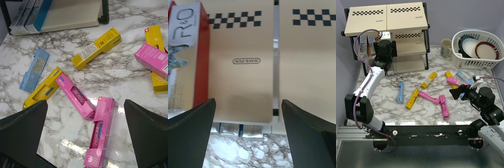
Q: Suppose you drive the end effector forward by 7.8 cm. Would you still come up short of the pink carton at pixel (x=100, y=131)?
A: No.
Q: How far to the left or right of where the gripper is pointing is the pink carton at pixel (x=100, y=131)? Round it.
A: Right 3 cm.
